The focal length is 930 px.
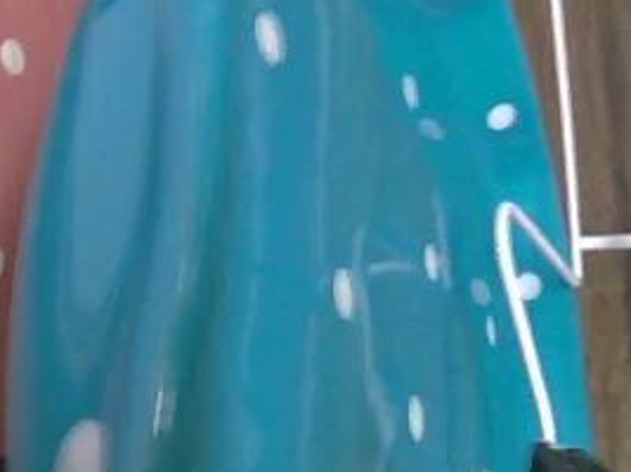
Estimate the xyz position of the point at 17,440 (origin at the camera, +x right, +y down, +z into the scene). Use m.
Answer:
(-0.025, 0.017, 0.079)

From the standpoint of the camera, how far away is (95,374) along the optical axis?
0.247 ft

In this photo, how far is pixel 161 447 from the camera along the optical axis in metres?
0.07

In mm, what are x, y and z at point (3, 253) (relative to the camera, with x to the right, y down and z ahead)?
(-53, 3, 156)

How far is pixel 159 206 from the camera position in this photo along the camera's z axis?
0.08 meters

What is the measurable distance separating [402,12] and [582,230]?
0.11 metres

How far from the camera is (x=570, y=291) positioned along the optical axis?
23.3 cm

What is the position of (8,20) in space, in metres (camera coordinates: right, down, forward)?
(-0.054, -0.038, 0.157)

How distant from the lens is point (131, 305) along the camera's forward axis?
7.6 centimetres

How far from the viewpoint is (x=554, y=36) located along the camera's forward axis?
28.8cm

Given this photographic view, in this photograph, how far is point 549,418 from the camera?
22.3 centimetres

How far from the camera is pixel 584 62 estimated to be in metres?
0.28

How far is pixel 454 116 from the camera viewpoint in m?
0.20

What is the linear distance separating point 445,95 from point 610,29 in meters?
0.11
